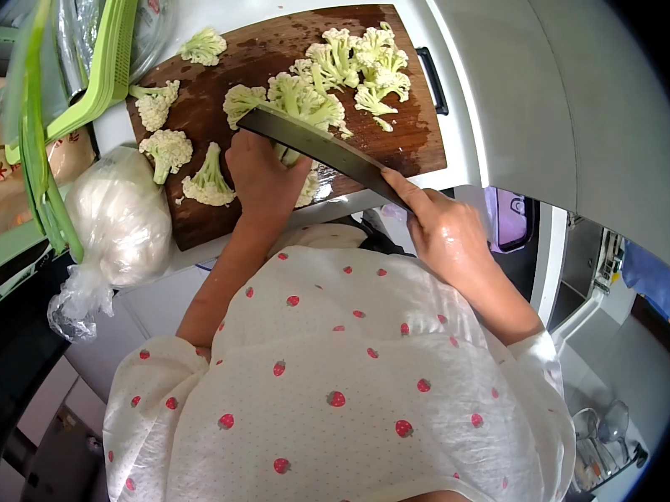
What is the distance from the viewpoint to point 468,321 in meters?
0.199

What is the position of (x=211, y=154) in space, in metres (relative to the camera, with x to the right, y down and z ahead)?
(-0.162, -0.132, 0.302)

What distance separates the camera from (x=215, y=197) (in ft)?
0.965

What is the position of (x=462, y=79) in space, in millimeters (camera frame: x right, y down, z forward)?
(216, -279, 313)

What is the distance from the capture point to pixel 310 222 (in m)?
0.390

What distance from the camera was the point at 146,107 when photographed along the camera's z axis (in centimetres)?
22.7

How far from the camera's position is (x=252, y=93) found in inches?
11.06

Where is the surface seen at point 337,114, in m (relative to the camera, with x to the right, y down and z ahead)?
(0.007, -0.172, 0.294)

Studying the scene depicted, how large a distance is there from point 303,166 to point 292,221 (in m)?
0.129

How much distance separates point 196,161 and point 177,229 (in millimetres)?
112

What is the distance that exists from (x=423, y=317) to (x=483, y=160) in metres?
0.329

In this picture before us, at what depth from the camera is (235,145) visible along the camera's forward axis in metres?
0.252

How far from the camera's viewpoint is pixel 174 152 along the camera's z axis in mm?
259

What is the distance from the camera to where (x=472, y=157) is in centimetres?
37.8

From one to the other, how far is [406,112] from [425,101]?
0.142 feet

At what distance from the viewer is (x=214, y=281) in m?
0.274

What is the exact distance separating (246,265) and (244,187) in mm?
85
